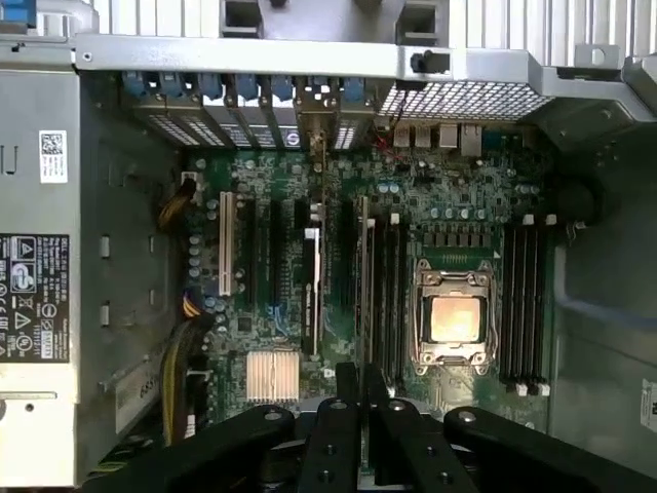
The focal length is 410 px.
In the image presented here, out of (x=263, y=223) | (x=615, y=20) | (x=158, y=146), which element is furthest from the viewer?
(x=615, y=20)

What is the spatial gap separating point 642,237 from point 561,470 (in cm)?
25.0

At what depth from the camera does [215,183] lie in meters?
0.345

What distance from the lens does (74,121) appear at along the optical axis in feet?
0.646

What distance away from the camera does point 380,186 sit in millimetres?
344

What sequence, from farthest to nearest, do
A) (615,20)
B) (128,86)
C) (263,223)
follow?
(615,20)
(263,223)
(128,86)

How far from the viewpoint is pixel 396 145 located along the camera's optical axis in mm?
334

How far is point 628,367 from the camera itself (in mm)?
273

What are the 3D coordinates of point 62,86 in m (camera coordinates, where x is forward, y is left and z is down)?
(0.196, 0.130, -0.081)

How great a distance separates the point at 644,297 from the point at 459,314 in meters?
0.131

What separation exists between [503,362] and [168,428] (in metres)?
0.277

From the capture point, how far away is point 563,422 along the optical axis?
342 mm

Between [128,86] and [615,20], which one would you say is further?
[615,20]

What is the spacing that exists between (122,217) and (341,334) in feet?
0.650

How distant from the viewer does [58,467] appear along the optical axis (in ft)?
0.669

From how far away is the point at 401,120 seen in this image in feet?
1.034

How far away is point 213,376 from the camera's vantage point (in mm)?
350

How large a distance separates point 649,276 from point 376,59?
222 mm

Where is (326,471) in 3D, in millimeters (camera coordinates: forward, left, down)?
(78, 0, 43)

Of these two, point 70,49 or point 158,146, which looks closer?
point 70,49

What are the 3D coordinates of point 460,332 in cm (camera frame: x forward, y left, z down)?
(35.1, -11.5, 7.0)

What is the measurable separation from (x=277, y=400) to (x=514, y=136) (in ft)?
0.998
